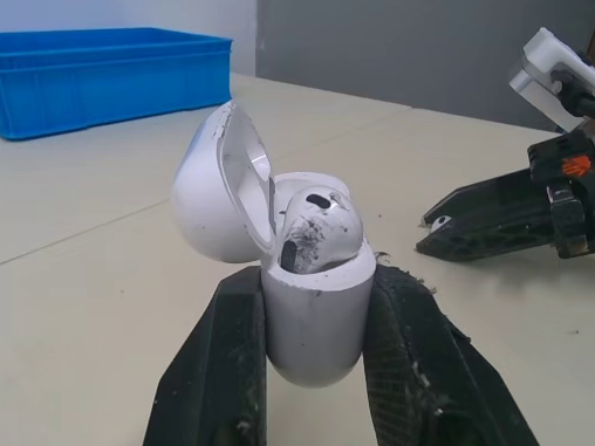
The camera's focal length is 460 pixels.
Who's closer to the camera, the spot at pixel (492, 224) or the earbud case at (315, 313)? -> earbud case at (315, 313)
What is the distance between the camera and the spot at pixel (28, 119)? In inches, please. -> 18.5
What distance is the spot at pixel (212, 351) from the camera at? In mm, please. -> 66
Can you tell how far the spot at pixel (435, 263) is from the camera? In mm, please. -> 285
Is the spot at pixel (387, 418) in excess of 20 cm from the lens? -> no
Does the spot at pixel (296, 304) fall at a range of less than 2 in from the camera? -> no
